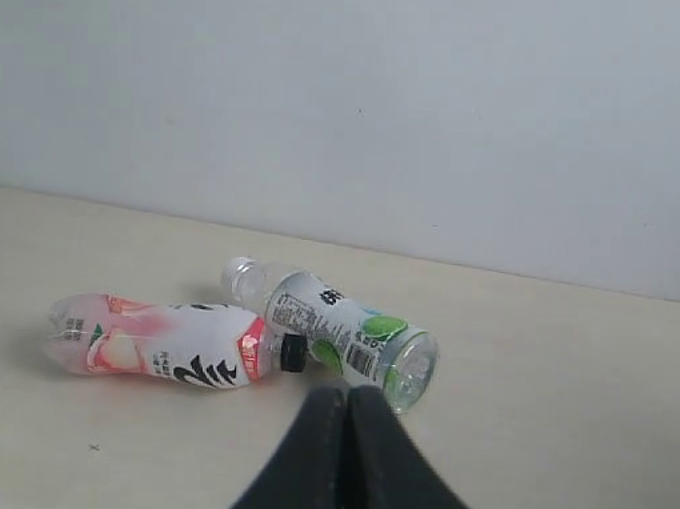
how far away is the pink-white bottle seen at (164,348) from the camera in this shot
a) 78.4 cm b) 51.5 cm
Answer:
b
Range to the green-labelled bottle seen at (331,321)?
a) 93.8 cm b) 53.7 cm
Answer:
b
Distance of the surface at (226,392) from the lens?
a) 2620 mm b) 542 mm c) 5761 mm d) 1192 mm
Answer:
b
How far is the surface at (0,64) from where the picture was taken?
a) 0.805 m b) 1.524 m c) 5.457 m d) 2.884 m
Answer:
a
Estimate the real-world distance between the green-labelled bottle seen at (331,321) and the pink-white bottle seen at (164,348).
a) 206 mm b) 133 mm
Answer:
b
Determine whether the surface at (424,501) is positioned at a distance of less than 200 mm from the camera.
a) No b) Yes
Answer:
b
